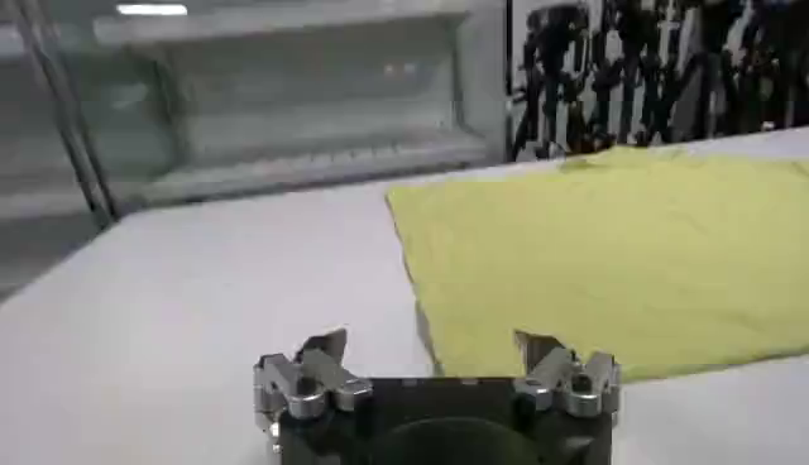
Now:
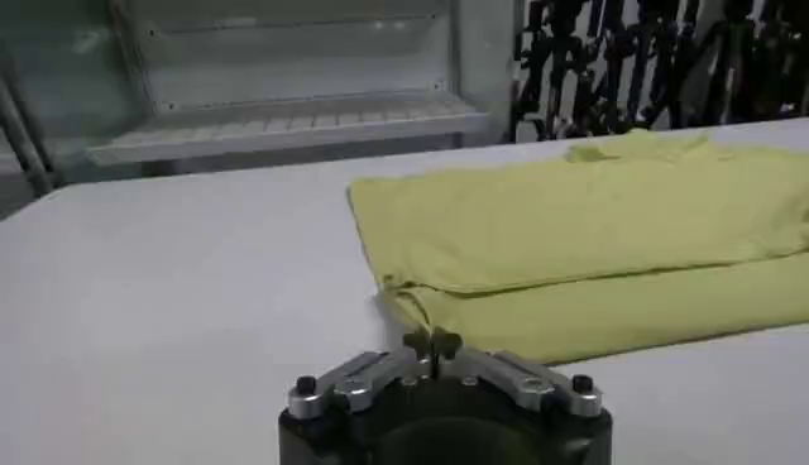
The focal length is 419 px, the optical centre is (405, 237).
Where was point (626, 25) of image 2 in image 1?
[611, 60]
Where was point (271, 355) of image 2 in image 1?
[311, 312]
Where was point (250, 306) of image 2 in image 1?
[294, 285]
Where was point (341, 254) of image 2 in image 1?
[360, 250]
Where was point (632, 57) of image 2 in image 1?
[620, 87]
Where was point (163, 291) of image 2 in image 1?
[229, 279]
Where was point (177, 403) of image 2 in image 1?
[251, 340]
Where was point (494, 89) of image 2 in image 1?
[492, 121]
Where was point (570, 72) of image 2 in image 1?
[561, 103]
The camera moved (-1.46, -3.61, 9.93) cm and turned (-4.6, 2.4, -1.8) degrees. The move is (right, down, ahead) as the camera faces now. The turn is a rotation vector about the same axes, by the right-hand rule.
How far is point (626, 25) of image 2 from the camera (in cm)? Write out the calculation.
Match in image 1: (611, 60)
Lens distortion: small
Without the rotation = (611, 60) rotated by (4.6, -2.4, 1.8) degrees = (603, 29)
Disparity in x = 603 - 626 = -23 px
Pixels from centre = 603 - 405 = 198 px
Depth = (focal length * move right - pixels from centre * move ahead) / disparity = (419 * (-1.46) - 198 * 9.93) / (-23) = (-611.74 - 1966.14) / (-23) = -2577.88 / (-23) = 112.1 cm
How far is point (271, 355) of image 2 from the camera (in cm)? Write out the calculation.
Match in image 1: (311, 312)
Lens distortion: small
Without the rotation = (311, 312) rotated by (4.6, -2.4, 1.8) degrees = (292, 275)
Disparity in y = 275 - 355 = -80 px
Pixels from centre = 275 - 237 = 38 px
Depth = (focal length * move down - pixels from centre * move ahead) / disparity = (419 * (-3.61) - 38 * 9.93) / (-80) = (-1512.59 - 377.34) / (-80) = -1889.93 / (-80) = 23.6 cm
